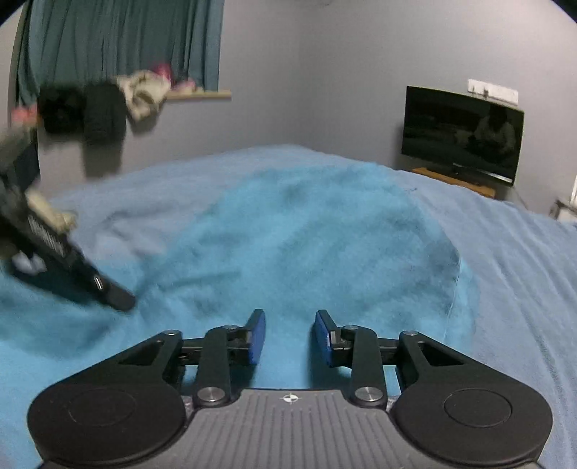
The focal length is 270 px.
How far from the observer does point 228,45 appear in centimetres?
164.7

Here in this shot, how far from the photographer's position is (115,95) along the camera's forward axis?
3.904 feet

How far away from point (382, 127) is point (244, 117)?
42.69 inches

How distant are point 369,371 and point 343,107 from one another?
233.1 cm

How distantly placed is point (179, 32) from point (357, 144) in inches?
66.64

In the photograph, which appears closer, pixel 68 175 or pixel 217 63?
pixel 68 175

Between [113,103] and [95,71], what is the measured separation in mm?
397

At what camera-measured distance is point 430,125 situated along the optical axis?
4.675 ft

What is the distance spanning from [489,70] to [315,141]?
63.89 inches

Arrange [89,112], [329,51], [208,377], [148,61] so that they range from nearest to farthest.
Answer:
[208,377] → [89,112] → [148,61] → [329,51]

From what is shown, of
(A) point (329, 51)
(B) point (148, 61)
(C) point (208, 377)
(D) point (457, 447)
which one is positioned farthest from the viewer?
(A) point (329, 51)

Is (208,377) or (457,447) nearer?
(457,447)

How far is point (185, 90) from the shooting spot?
1624mm

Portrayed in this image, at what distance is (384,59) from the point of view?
5.298 ft

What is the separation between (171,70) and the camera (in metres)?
1.551

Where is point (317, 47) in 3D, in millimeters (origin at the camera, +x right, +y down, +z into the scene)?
(225, -1812, 1947)

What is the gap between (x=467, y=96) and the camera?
118.2cm

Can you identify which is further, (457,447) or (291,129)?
(291,129)

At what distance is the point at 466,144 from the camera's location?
4.313 ft

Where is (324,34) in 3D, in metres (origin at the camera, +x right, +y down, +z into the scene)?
(0.277, -1.909, 1.847)

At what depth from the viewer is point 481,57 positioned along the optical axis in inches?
44.20

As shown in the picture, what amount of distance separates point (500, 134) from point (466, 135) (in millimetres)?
225

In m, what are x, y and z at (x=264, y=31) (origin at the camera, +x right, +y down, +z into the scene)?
(-0.237, -1.860, 1.773)
